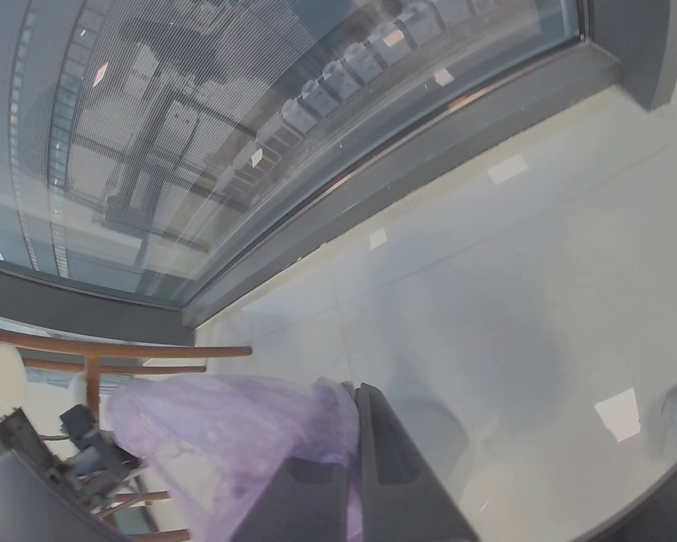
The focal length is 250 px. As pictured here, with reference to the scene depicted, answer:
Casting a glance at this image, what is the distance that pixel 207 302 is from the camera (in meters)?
0.762

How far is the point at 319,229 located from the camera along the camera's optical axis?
47.8 cm

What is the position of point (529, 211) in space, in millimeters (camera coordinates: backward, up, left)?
(-276, 82, -263)

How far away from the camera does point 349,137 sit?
40.2 cm

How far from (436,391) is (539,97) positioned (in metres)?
0.454

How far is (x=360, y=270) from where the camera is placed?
1.451ft

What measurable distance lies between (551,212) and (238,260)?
2.262ft

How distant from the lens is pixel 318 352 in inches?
18.57

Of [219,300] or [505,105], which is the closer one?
[505,105]

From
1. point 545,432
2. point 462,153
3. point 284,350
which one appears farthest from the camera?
point 284,350

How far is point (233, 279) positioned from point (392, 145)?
0.528 meters

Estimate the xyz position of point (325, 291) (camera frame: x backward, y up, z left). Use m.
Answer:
(-0.487, -0.041, 0.025)

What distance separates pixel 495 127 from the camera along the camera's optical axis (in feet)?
0.949

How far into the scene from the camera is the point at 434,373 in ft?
1.065

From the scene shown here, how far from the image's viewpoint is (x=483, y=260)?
1.017ft

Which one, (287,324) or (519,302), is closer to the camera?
(519,302)

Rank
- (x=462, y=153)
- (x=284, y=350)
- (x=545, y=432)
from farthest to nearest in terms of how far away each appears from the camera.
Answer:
(x=284, y=350)
(x=462, y=153)
(x=545, y=432)

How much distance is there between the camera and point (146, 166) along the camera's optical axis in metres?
0.369

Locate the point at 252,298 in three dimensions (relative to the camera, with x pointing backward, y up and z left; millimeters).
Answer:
(-664, -77, 238)

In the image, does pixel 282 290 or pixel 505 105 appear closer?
pixel 505 105

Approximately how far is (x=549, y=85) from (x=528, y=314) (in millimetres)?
332

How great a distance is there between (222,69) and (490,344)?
0.522 m

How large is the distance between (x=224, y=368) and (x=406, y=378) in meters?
0.614
